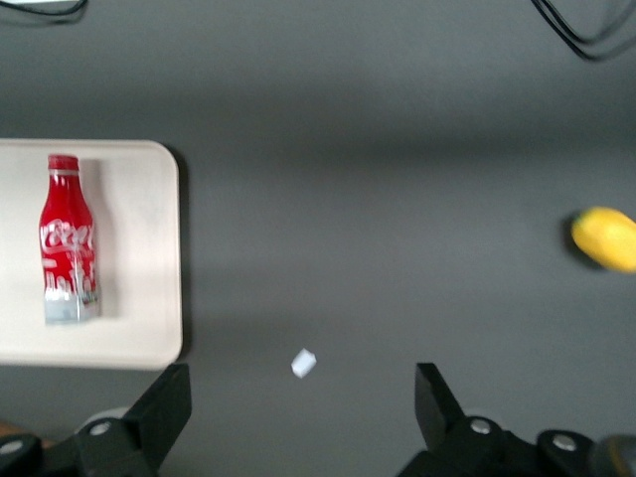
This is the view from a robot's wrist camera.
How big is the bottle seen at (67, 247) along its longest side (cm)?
18.5 centimeters

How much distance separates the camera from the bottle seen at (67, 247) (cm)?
41.4 centimeters

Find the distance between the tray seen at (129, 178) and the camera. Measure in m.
0.449 meters

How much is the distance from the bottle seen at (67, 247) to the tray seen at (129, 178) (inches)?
4.0 inches

